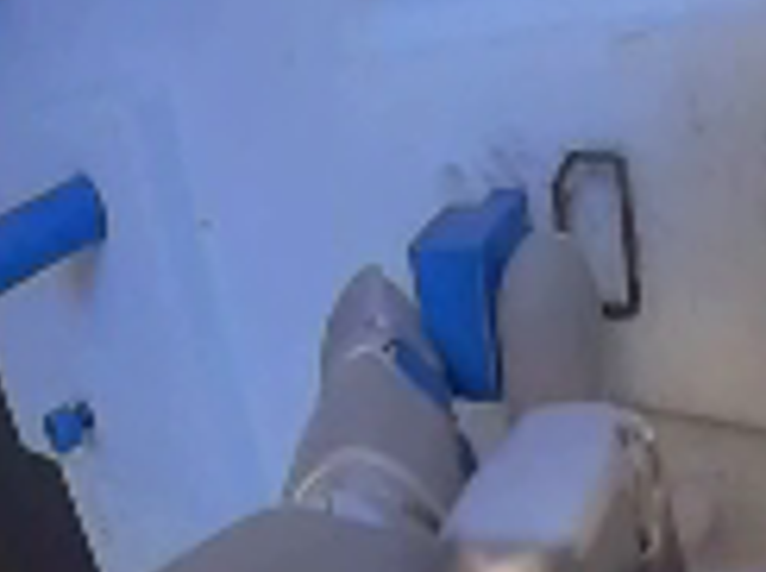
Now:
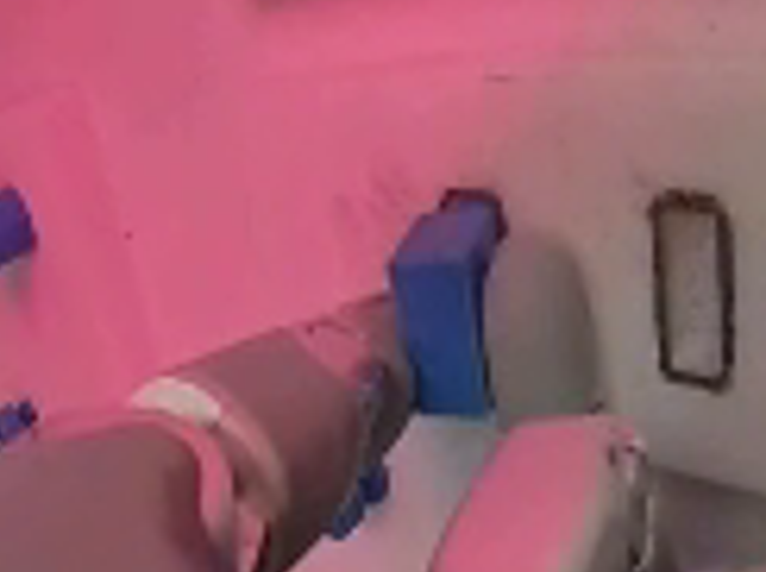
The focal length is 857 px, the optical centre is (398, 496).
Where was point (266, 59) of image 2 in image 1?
[377, 30]
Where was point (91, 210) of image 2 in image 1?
[166, 197]
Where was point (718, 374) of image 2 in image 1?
out of view
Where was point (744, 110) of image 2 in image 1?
out of view
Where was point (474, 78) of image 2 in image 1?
[601, 42]
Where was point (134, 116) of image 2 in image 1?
[225, 96]
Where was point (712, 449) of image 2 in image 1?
out of view
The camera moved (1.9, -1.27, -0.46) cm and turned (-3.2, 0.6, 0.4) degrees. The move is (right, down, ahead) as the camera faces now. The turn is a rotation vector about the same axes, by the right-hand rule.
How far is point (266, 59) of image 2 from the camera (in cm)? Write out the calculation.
Match in image 1: (377, 30)
Lens distortion: too large to triangulate
Depth ≈ 15.4 cm
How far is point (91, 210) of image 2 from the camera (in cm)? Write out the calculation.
Match in image 1: (166, 197)
Lens distortion: too large to triangulate
Depth ≈ 21.2 cm
